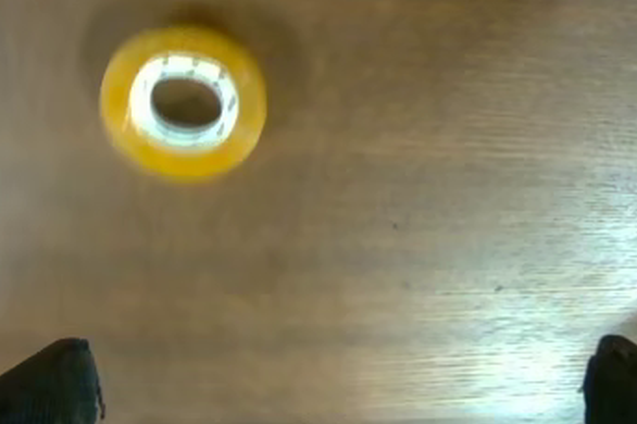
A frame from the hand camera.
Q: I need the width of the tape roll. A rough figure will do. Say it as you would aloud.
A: Fifty-seven millimetres.
